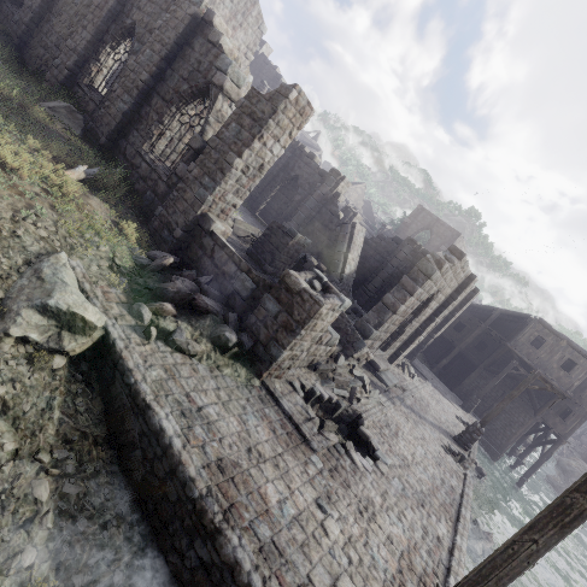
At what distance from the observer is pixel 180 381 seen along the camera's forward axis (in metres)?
7.18

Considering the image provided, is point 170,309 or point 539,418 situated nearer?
point 170,309

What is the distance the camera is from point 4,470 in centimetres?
480

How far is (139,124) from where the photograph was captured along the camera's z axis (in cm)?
1289

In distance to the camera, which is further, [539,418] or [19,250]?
[539,418]

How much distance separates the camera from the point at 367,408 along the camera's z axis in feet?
42.7

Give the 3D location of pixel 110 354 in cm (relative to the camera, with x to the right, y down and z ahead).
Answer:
(-308, 100, 652)

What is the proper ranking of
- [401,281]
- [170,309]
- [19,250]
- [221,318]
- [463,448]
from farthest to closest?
1. [463,448]
2. [401,281]
3. [221,318]
4. [170,309]
5. [19,250]

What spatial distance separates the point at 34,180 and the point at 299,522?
28.1 ft

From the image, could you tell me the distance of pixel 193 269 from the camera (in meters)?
11.0

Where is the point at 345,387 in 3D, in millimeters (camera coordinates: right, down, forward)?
(1682, 3006, 12850)

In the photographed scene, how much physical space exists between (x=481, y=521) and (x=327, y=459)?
13.6m

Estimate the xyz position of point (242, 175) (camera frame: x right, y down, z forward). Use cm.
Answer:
(-147, -346, 1093)

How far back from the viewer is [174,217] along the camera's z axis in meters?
11.2

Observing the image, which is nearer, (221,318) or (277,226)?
(221,318)

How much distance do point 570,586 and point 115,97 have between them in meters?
30.6

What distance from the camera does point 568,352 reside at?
28596 millimetres

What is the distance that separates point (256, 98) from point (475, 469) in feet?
73.7

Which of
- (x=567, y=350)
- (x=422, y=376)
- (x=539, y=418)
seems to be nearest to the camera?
(x=422, y=376)

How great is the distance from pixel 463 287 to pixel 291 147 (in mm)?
14921

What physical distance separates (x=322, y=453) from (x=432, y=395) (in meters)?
16.5

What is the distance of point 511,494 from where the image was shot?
2609 centimetres

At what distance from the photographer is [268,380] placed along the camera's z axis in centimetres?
950
